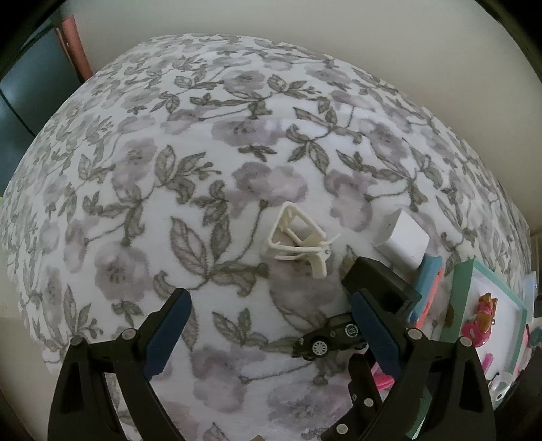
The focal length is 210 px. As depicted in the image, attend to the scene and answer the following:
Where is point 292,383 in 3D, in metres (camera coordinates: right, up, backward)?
(0.018, -0.122, -0.138)

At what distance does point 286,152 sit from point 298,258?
109 millimetres

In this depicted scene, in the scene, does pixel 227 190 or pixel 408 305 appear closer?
pixel 408 305

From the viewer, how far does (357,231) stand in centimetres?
18.0

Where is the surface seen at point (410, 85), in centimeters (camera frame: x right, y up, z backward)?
(28.3, 29.8, -26.8)

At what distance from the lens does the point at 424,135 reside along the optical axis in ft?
0.767

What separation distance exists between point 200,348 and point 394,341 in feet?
0.463

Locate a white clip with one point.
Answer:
[298,239]

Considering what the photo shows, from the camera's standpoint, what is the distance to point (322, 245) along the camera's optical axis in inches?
5.49

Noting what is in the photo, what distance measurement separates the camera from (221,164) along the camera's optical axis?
0.194 m

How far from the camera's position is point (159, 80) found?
0.247 metres

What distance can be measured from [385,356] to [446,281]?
18.1 cm

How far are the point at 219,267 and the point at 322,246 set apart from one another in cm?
8.3

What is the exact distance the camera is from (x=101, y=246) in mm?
162

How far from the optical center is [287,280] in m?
0.164

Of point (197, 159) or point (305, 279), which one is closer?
point (305, 279)

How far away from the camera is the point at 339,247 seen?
175 mm

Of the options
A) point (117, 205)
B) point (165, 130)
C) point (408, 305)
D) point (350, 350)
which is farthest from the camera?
point (165, 130)
